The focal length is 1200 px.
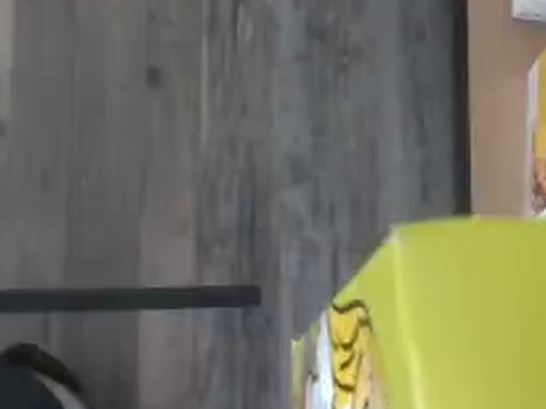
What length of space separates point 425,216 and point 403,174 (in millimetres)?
42

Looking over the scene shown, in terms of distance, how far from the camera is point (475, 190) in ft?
3.24

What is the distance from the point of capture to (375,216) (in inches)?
41.47

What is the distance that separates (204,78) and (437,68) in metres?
0.21

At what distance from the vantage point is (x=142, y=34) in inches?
42.77

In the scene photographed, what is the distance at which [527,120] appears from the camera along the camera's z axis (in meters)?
0.99

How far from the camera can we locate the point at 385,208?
3.462 feet

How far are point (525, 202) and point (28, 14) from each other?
0.47 m

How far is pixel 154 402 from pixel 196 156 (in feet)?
0.71

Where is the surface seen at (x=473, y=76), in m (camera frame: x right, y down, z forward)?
(0.169, -0.107, 1.007)

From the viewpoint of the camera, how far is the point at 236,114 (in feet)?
3.51

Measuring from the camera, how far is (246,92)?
1.08 metres

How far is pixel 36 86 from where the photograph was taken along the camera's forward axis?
1075 millimetres

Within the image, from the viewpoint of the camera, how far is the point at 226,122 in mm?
1069

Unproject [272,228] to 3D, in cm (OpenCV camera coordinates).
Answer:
(-0.1, 2.1, 104.9)

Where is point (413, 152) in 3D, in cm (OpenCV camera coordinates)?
(12.5, -4.6, 106.7)

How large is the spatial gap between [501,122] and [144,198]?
1.033 feet

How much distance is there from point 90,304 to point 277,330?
163 mm
